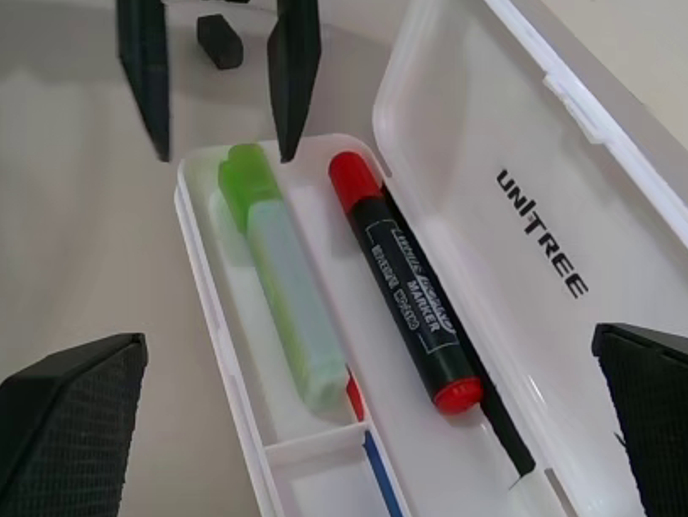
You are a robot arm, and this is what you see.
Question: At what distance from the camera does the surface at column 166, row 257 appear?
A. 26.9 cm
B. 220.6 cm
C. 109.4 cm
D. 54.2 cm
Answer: A. 26.9 cm

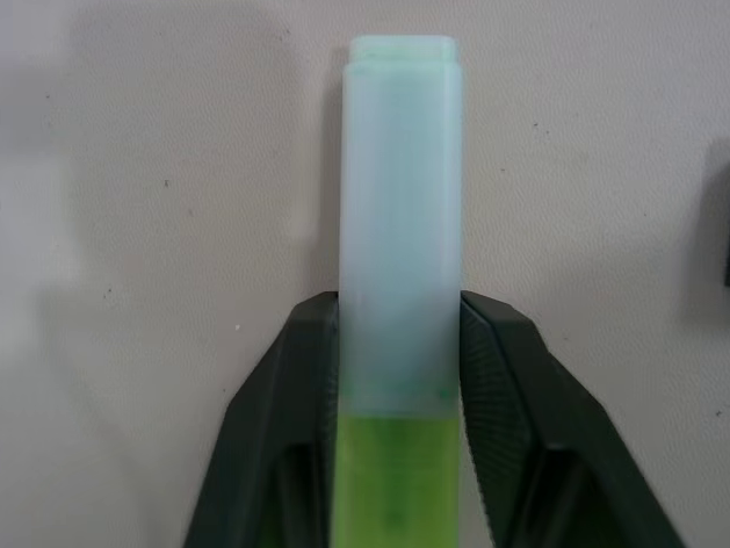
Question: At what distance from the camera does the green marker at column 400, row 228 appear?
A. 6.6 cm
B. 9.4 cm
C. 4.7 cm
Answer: B. 9.4 cm

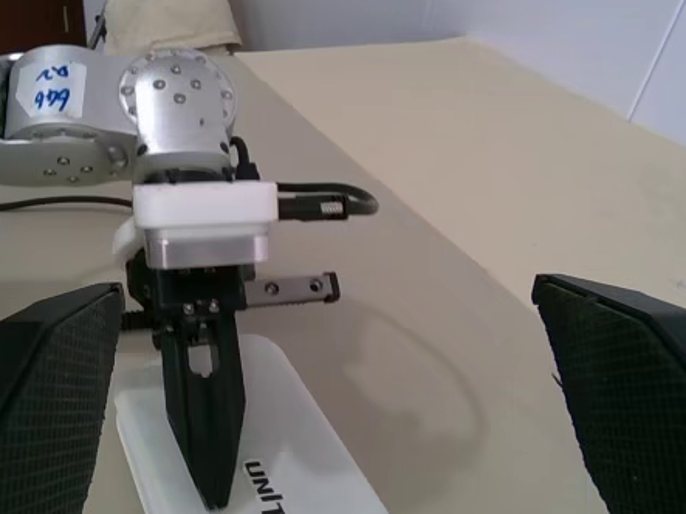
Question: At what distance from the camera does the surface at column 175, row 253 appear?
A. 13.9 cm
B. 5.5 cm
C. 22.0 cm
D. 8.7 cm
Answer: C. 22.0 cm

